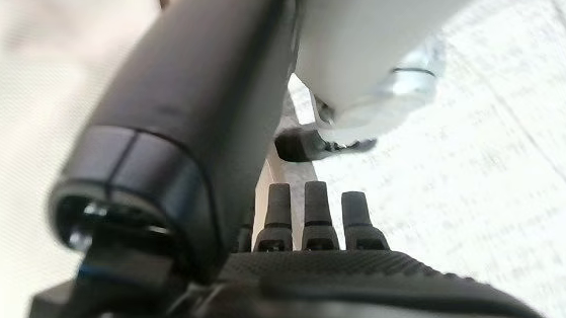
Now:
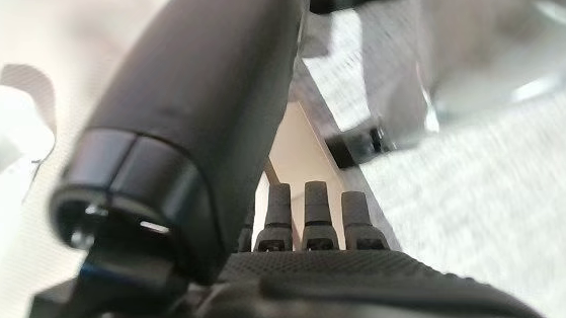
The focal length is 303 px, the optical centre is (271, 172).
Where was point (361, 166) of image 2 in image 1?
[314, 162]
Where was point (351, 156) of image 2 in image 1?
[305, 151]
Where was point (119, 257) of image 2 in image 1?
on the gripper
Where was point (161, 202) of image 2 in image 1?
on the gripper
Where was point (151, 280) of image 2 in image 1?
on the gripper
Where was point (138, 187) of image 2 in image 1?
on the gripper
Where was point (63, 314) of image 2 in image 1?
on the gripper
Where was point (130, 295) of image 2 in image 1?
on the gripper
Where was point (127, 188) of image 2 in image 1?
on the gripper
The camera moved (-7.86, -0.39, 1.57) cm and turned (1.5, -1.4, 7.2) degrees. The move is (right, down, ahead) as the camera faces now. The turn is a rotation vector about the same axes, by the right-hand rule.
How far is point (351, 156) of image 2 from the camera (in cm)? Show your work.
Match in image 1: (305, 151)
Lens distortion: small
Without the rotation = (305, 151) rotated by (-1.5, 1.4, -7.2) degrees = (310, 154)
Shift in x = 310 − 351 = -41 px
Pixels from centre = 310 − 271 = 39 px
Depth = (focal length × move right − pixels from centre × move ahead) / shift = (303 × (-7.86) − 39 × 1.57) / (-41) = (-2381.58 − 61.23) / (-41) = -2442.81 / (-41) = 59.6 cm
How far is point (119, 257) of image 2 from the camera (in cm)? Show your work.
Match in image 1: it moves with the camera, so can't triangulate
Estimated depth ≈ 5.4 cm
